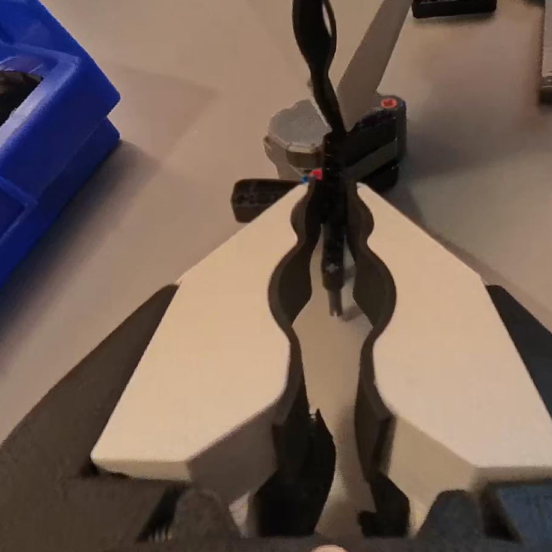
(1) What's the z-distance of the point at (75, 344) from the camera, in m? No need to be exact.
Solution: 0.22
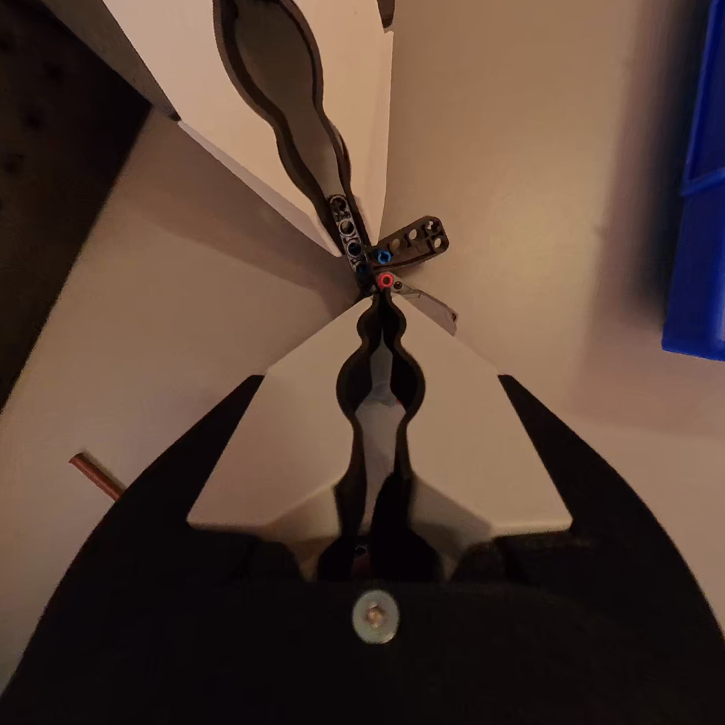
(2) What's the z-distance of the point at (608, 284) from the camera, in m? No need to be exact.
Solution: 0.18
